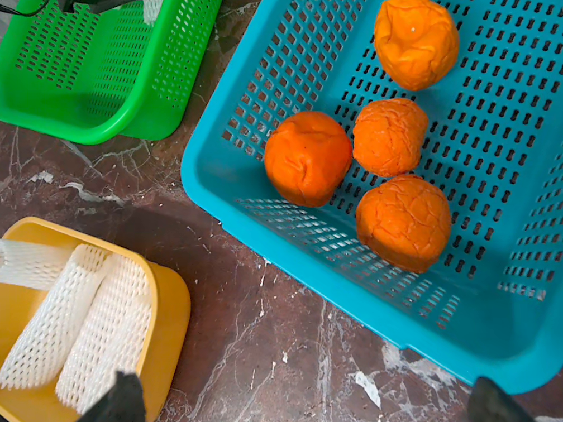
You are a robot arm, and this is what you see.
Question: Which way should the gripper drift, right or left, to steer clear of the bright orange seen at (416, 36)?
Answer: left

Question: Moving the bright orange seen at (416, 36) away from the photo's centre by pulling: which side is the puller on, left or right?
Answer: right

